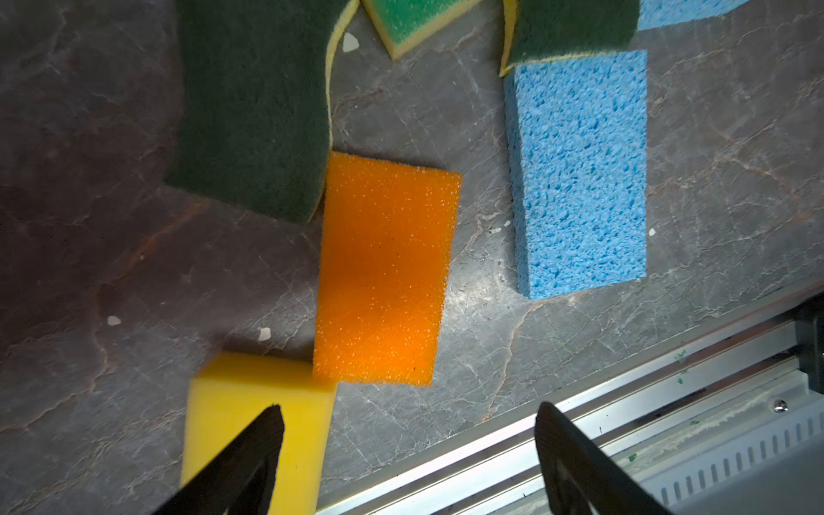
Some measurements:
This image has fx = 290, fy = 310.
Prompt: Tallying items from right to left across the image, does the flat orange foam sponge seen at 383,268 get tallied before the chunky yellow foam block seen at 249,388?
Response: yes

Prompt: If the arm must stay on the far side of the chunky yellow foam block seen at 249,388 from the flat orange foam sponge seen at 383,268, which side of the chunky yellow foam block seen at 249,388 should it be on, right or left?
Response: left

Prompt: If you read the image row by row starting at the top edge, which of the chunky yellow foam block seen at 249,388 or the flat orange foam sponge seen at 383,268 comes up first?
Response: the flat orange foam sponge

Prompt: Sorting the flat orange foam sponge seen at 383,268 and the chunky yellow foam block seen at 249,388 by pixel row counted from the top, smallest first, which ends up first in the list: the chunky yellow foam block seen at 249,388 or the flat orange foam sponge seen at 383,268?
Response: the flat orange foam sponge

